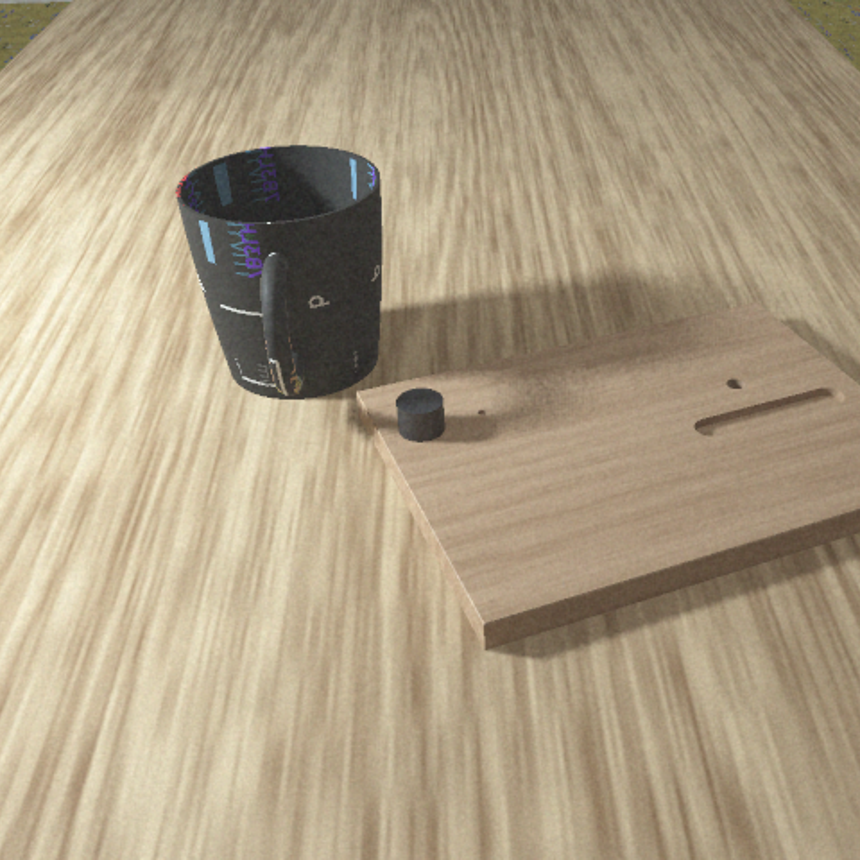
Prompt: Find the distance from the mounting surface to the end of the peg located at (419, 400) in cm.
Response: 1.5

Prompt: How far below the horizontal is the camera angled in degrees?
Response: 35

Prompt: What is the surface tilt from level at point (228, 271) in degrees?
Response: 86

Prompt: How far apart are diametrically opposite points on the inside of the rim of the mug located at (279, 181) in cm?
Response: 8.7

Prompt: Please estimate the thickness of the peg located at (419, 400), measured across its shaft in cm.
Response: 2.0

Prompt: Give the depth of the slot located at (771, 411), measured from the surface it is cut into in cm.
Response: 0.4

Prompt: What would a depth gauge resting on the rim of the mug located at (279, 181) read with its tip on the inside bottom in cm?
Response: 8.5

